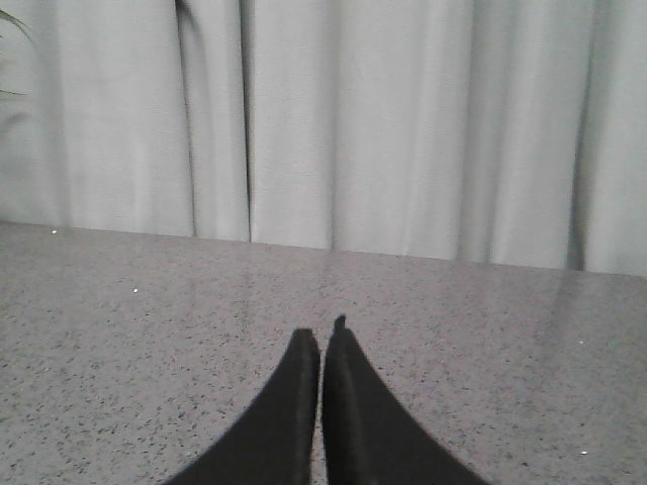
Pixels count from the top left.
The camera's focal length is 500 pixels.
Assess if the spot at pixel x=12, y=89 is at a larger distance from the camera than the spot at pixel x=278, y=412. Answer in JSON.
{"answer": true}
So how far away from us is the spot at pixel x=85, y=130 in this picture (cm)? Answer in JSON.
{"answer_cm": 64.9}
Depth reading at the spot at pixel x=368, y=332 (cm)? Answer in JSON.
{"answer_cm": 42.8}
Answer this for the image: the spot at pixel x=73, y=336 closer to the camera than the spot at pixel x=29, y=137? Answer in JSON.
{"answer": true}
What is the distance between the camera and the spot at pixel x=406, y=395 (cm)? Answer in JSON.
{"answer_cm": 34.4}
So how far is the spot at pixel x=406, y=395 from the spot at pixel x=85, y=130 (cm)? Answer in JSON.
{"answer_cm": 53.2}
